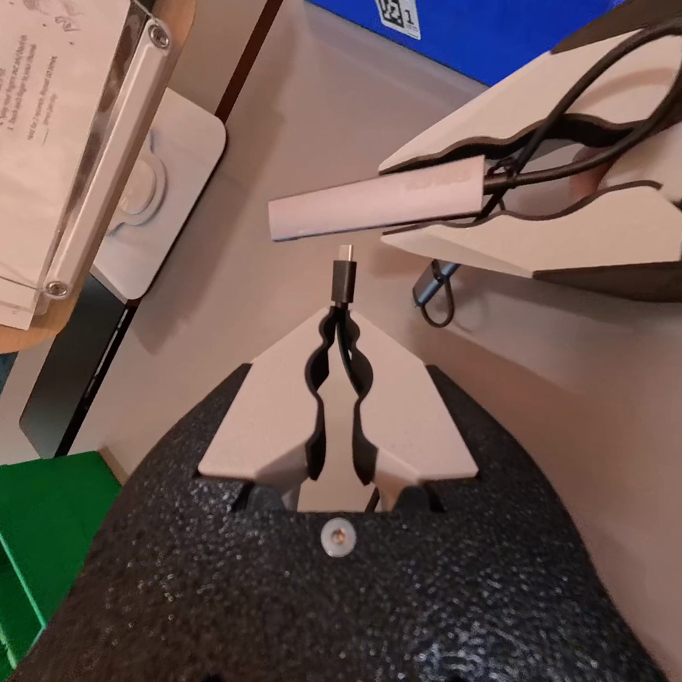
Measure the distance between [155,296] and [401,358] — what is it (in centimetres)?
33.4

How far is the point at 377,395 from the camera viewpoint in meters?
0.085

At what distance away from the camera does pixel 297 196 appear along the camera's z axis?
14.3cm

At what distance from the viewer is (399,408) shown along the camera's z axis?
0.080 metres

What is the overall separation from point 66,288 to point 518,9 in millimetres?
340

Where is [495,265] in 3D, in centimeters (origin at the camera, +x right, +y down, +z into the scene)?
(6.2, -3.1, 11.6)

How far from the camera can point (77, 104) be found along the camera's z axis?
190 mm

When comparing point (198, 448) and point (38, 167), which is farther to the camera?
point (38, 167)

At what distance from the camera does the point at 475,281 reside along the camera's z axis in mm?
214

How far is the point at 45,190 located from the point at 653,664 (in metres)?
0.330

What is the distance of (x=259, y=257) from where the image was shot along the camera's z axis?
28.3 cm

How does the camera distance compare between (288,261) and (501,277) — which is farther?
(288,261)

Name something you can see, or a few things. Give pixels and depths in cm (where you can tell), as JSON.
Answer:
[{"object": "grey table", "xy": [553, 424], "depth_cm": 19.4}, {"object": "black cable", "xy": [345, 354]}, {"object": "green bin", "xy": [48, 524], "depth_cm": 26.1}, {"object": "hub", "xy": [369, 212], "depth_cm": 12.8}]

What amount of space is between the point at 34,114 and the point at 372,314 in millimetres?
261

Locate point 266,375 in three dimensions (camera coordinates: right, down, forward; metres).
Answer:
(-0.024, 0.011, 0.092)

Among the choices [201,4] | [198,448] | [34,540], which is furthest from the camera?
[201,4]

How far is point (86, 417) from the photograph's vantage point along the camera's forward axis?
0.362 m

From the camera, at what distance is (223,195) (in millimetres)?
301
